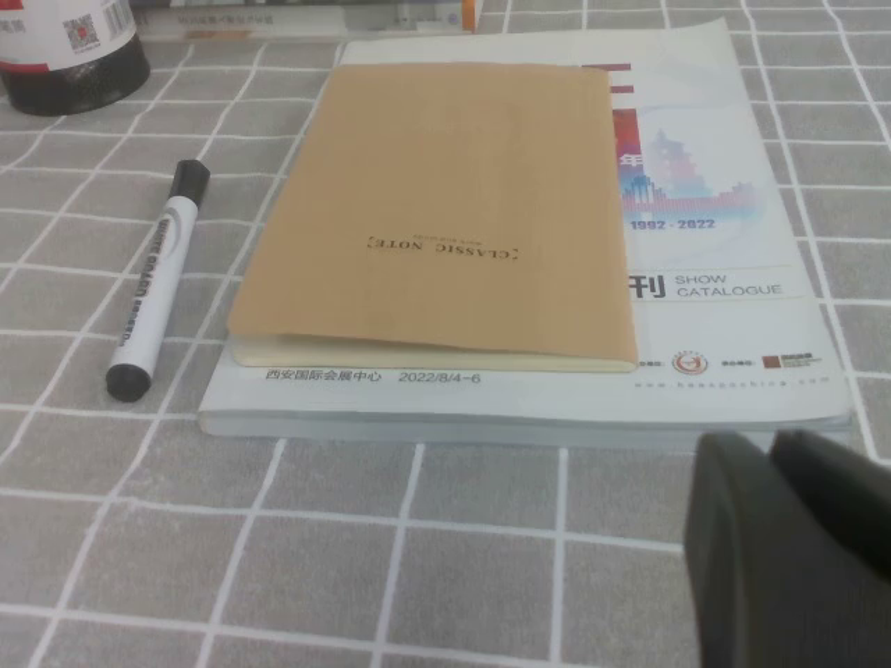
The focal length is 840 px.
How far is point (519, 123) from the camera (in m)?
0.397
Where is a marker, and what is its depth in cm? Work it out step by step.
Position in the image: (151, 285)
Endpoints: (140, 275), (177, 287)
Apparent size = sqrt((177 - 140)^2 + (287 - 275)^2) = 39 px
Actual size ≈ 1.5 cm
Distance = focal length * actual size / apparent size = 840 * 1.5 / 39 = 32.3 cm
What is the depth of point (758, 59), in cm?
48.2
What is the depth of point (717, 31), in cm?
48.7
